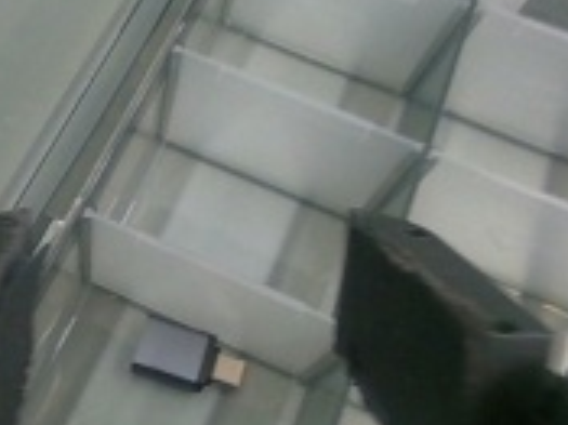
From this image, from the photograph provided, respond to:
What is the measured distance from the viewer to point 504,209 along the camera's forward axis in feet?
0.595

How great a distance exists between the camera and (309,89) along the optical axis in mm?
226

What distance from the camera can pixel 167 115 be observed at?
0.630 ft

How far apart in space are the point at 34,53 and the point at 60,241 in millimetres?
89

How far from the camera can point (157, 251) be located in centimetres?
14.8

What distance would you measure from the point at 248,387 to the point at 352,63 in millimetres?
105

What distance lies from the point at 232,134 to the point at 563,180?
10.4cm

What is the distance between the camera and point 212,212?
0.198 m

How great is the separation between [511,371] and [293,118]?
0.360ft

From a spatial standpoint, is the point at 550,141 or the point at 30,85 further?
the point at 550,141

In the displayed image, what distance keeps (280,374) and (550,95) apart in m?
0.108

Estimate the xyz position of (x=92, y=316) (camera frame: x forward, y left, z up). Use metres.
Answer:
(0.176, 0.049, -0.027)

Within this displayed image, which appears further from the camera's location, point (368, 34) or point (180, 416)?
point (368, 34)

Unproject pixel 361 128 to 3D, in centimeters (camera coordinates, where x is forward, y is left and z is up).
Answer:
(17.2, -1.7, 2.0)

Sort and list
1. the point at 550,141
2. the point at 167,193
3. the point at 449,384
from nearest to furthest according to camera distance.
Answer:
1. the point at 449,384
2. the point at 167,193
3. the point at 550,141

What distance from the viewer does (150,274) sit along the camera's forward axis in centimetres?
16.0

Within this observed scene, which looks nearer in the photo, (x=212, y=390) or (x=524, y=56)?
(x=212, y=390)

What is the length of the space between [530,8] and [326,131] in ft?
0.359

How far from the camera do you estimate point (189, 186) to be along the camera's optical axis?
200 mm

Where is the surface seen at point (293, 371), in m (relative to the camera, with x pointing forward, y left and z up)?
(0.178, -0.002, -0.039)

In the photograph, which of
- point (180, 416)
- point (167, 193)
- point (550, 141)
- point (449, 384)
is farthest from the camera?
point (550, 141)

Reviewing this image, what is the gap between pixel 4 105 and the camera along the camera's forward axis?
19.3 cm

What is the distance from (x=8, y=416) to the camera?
0.077 m
